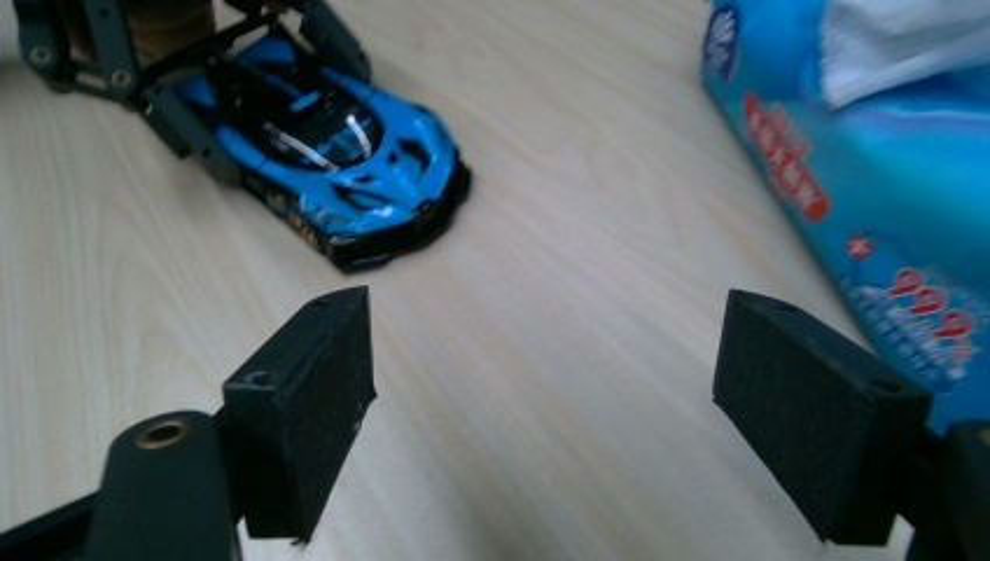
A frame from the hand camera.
A gripper closing on the car needs an opening of about 0.066 meters.
The distance from the camera to the car is 0.188 meters.
The estimated depth of the wipe near column 895, row 40 from the camera is 0.132 meters.
